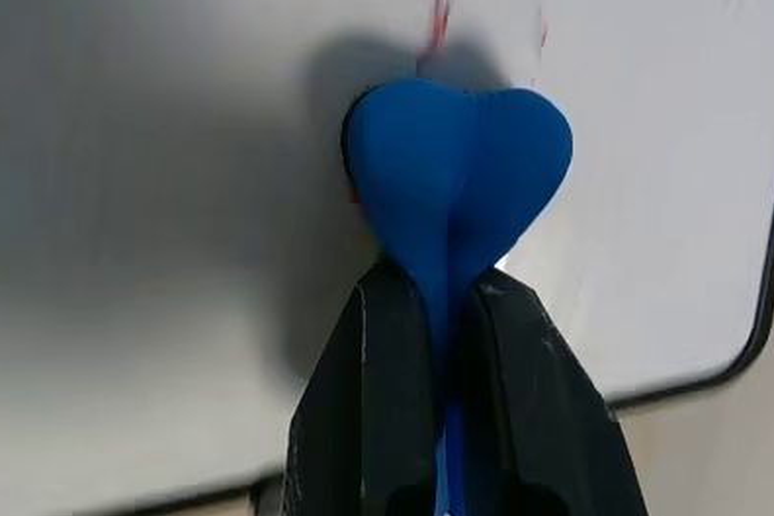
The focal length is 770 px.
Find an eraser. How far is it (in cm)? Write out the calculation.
Location: (460, 165)
Opposite edges: (343, 137), (510, 245)
Apparent size = √((510 - 343)² + (245 - 137)²) = 199 px
Physical size ≈ 3.1 cm
Depth = focal length · physical size / apparent size = 770 · 3.1 / 199 = 12.0 cm
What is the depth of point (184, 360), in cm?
12.9
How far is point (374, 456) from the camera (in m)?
0.081
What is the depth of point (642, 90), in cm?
14.0
